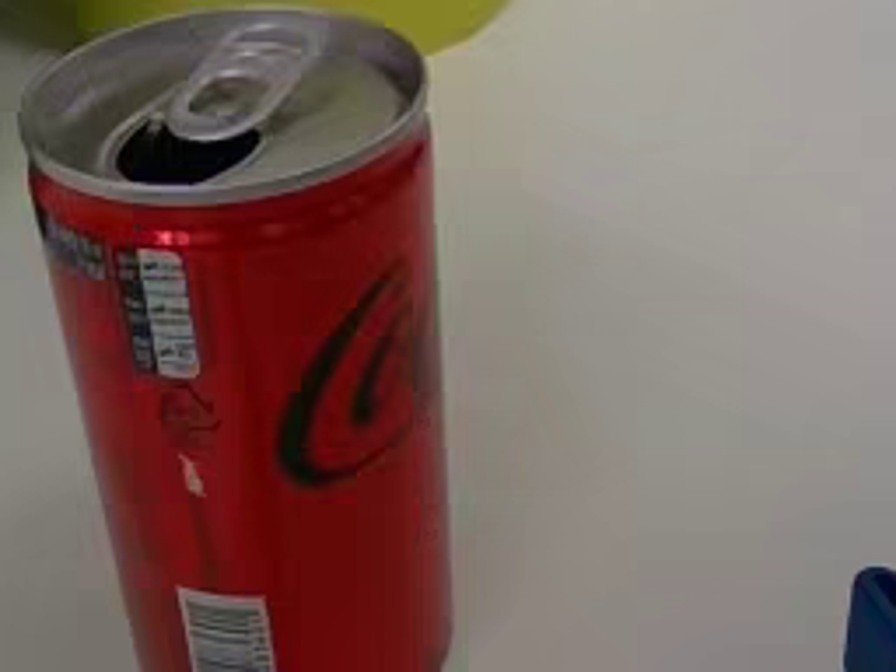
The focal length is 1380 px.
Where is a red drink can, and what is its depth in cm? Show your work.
Position in the image: (253, 379)
Opposite edges: (77, 397), (440, 367)
Size in pixels = sqrt((440 - 77)**2 + (397 - 367)**2) = 364 px
Actual size ~ 4.9 cm
Distance from the camera = focal length * actual size / size in pixels = 1380 * 4.9 / 364 = 18.6 cm
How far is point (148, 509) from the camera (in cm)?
18.7
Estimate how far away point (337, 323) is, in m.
0.169
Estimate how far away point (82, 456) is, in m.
0.275
